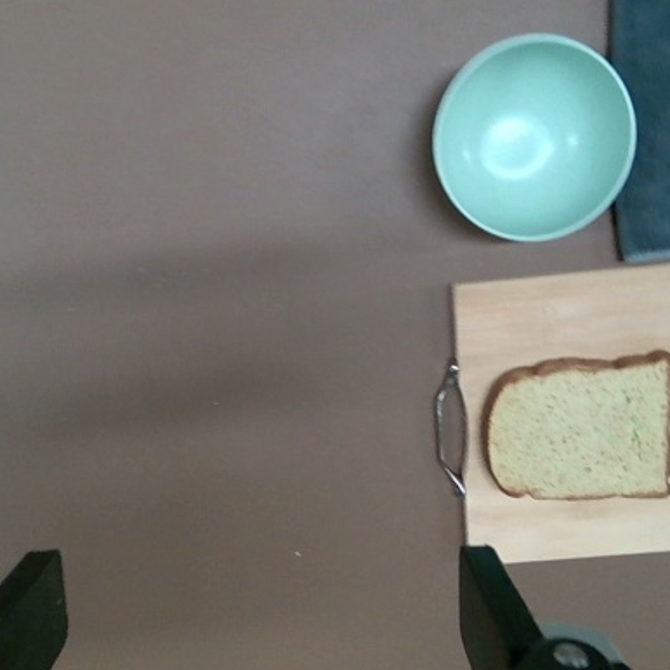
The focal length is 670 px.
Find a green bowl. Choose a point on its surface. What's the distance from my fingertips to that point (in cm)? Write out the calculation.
Where the fingertips would meet: pixel (263, 558), depth ≈ 16.4 cm
Green bowl: pixel (533, 141), depth ≈ 48.3 cm
Forward = object depth − fingertip depth = 48.3 − 16.4 = 31.9 cm
Right of the fingertips ≈ 17.4 cm
Down from the fingertips ≈ -18.4 cm
Straight-line distance = √(forward² + right² + down²) = √(31.9² + 17.4² + (-18.4)²) = 40.7 cm
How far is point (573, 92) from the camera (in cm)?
46.0
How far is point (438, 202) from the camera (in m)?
0.506
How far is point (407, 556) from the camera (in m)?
0.562
